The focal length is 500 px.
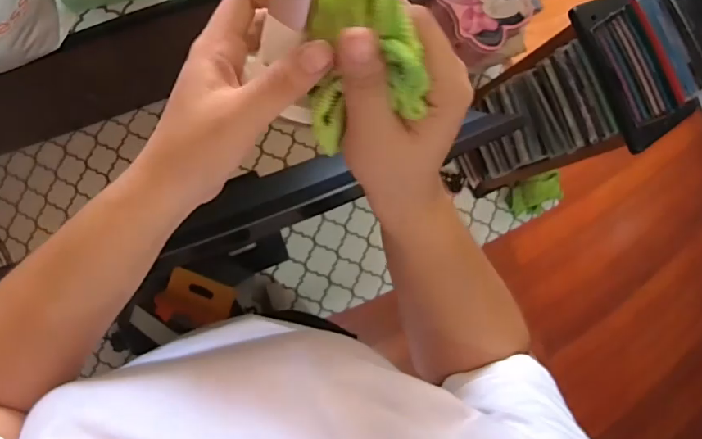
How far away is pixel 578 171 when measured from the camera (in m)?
1.638

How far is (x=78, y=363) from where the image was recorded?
0.267m

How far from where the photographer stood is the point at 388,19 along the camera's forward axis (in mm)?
193

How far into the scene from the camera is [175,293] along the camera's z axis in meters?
0.599

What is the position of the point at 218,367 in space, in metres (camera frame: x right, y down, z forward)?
(-0.069, 0.084, 0.264)

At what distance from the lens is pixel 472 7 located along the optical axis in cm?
71.6

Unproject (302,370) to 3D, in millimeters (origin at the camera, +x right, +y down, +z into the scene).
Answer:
(-23, 82, 264)

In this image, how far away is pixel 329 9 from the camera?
0.210 metres

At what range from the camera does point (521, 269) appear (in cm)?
157.4

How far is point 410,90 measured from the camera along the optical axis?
0.696 feet

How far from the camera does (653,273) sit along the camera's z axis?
1534 millimetres

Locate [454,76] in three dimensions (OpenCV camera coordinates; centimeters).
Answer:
(4.8, -6.2, 21.7)
